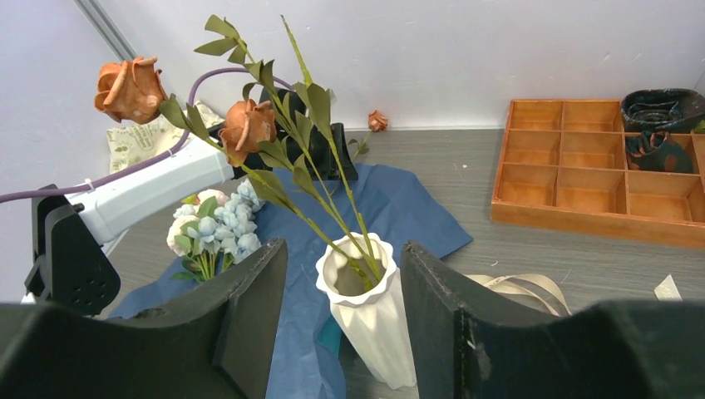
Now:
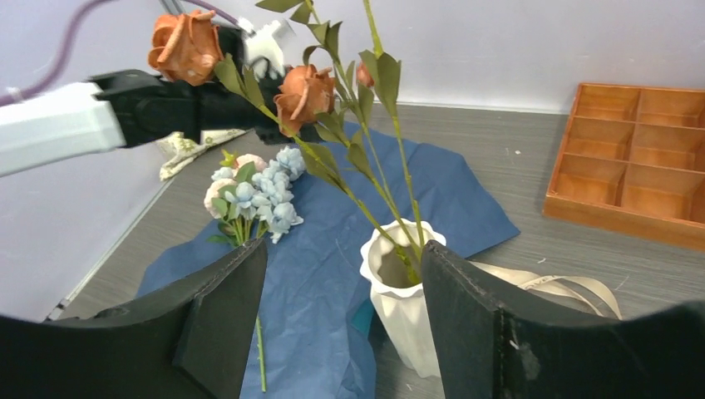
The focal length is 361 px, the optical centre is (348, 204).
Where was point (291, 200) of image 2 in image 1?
[254, 231]
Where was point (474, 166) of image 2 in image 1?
[426, 182]
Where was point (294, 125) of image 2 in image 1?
[240, 155]
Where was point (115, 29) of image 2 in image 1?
[66, 77]
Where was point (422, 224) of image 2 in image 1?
[370, 235]
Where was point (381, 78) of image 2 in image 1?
[313, 105]
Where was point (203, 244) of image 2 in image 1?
[168, 283]
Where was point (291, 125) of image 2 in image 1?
[237, 155]
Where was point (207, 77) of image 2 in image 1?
[153, 116]
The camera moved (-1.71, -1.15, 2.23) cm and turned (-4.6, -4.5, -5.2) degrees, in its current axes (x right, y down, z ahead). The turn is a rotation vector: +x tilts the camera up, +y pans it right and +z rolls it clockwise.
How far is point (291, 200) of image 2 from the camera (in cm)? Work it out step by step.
Same point in image 1: (254, 231)
Lens distortion: small
Corrected for the turn = (254, 231) rotated by (4.6, 4.5, 5.2) degrees = (283, 195)
Disparity in x = 283 - 291 = -8 px, too small to triangulate
Depth by eye ≈ 68.4 cm
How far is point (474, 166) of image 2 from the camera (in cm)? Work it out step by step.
Same point in image 1: (426, 182)
Lens distortion: small
Corrected for the turn = (426, 182) rotated by (4.6, 4.5, 5.2) degrees = (460, 161)
Disparity in x = 460 - 474 = -14 px
Pixels from centre = 460 - 348 = 112 px
Depth = (focal length * move right - pixels from centre * move ahead) / disparity = (361 * (-1.71) - 112 * 2.23) / (-14) = (-617.31 - 249.76) / (-14) = -867.07 / (-14) = 61.9 cm
